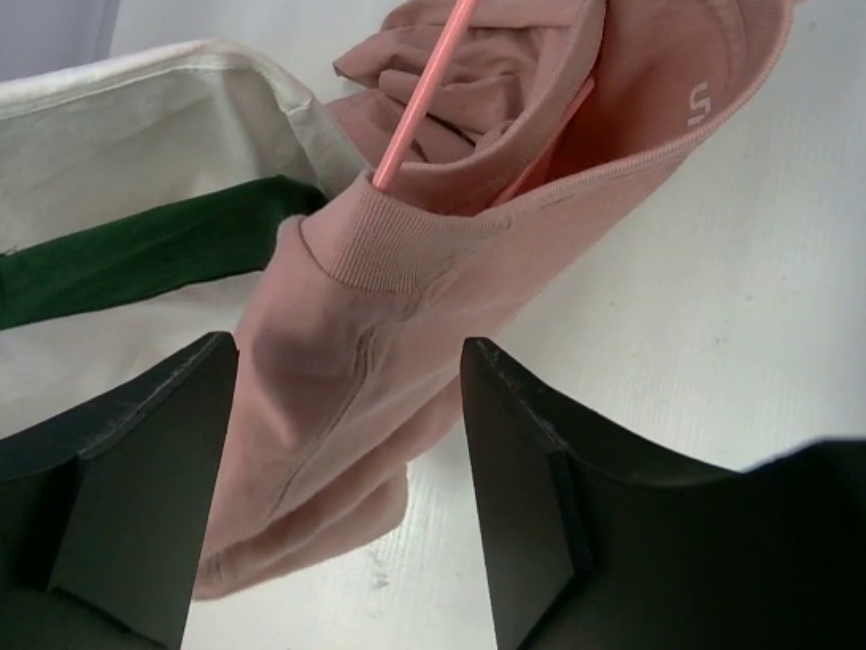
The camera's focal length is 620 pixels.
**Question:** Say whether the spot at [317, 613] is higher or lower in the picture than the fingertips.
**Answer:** lower

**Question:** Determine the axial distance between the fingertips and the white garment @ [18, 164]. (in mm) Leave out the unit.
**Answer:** 146

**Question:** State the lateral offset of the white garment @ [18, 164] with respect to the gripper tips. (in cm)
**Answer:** 16.2 to the left

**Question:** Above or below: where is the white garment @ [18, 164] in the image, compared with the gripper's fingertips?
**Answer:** above

